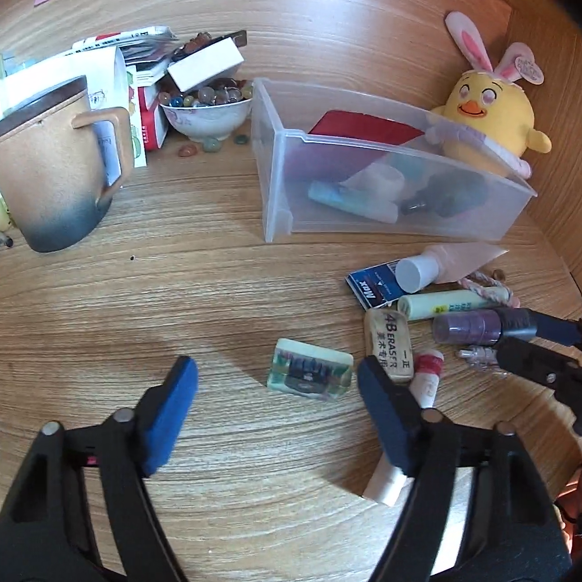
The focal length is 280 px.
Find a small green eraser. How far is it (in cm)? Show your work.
Location: (310, 368)
Endpoints: (271, 362), (351, 381)
Size in the image = √((351 - 271)² + (381 - 362)²) = 82 px
Actual size ≈ 3.5 cm
Depth = focal length · actual size / size in the image = 280 · 3.5 / 82 = 12.0 cm
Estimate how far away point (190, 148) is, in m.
0.247
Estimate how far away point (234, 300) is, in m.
0.152
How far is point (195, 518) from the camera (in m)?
0.083
